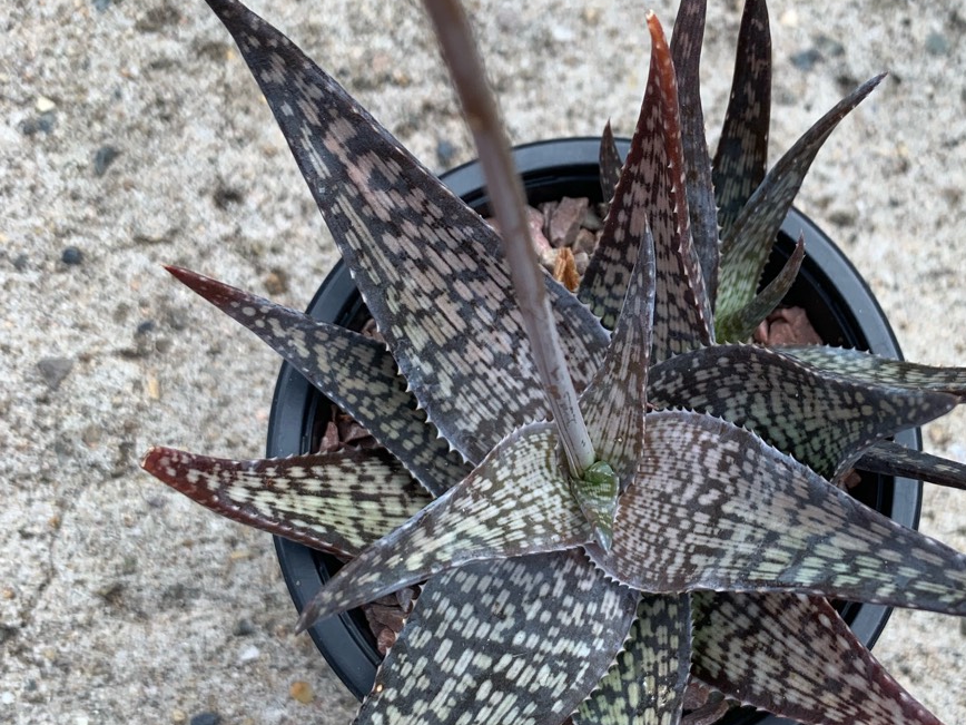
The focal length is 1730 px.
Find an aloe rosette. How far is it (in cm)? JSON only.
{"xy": [620, 525], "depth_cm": 27.3}
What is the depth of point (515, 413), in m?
0.28
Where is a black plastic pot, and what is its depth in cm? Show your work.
Position in the image: (810, 293)
Opposite edges: (344, 683), (849, 264)
Size in pixels = sqrt((849 - 344)**2 + (683 - 264)**2) = 656 px
Physical size ~ 12.3 cm
Depth = focal length * physical size / size in pixels = 1730 * 12.3 / 656 = 32.4 cm
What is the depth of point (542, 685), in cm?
27.0
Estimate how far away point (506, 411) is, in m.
0.28
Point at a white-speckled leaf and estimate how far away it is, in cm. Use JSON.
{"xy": [786, 534], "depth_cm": 25.9}
